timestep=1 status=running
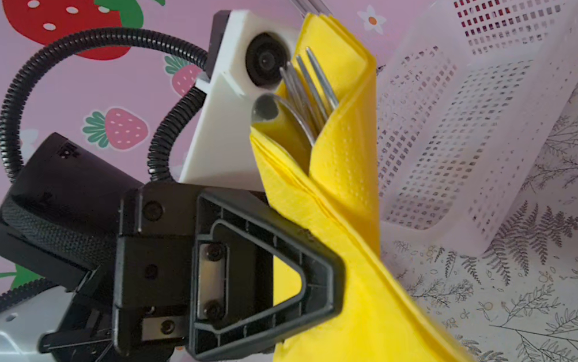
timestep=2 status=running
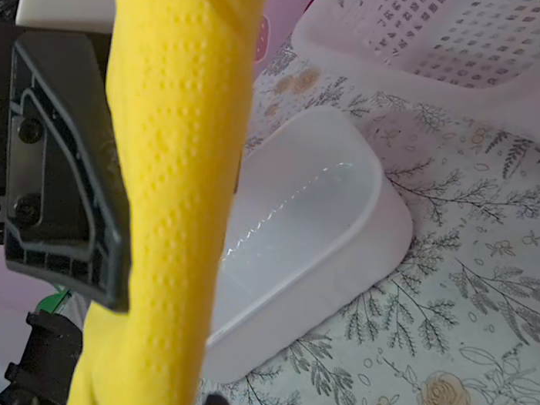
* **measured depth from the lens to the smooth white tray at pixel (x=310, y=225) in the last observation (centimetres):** 52.2
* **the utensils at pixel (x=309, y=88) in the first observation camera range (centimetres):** 13.9
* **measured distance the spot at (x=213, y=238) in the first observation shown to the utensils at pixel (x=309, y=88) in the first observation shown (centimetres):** 6.4
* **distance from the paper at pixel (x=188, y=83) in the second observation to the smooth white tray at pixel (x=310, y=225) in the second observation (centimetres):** 45.6
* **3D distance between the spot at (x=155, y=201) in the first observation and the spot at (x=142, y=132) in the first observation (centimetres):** 60.1
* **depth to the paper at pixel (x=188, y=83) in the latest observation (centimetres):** 7.0
